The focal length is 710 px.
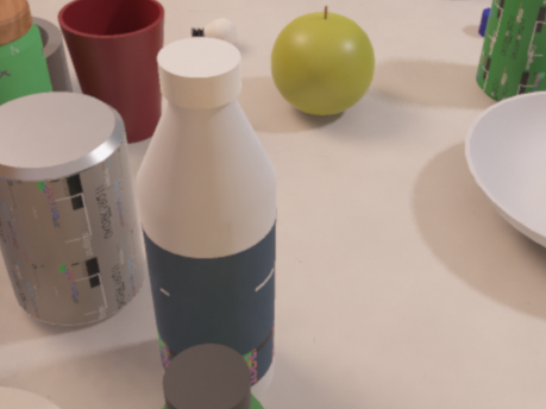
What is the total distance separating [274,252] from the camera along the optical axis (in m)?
0.317

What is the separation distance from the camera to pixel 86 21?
52.1cm

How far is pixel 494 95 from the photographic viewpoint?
581 mm

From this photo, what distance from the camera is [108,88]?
0.499 m

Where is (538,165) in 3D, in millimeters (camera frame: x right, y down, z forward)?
(195, -28, 514)

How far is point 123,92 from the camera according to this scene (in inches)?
19.74

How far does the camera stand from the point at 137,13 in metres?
0.526

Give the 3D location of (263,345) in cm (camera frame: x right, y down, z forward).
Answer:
(-0.4, 6.8, 34.3)

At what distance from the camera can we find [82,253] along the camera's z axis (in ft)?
1.206

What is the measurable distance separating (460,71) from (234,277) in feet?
1.324

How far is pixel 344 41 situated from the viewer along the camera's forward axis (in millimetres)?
520

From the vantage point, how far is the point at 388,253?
1.472 ft

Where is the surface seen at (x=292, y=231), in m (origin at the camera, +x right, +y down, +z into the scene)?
(0.013, 0.017, 0.464)
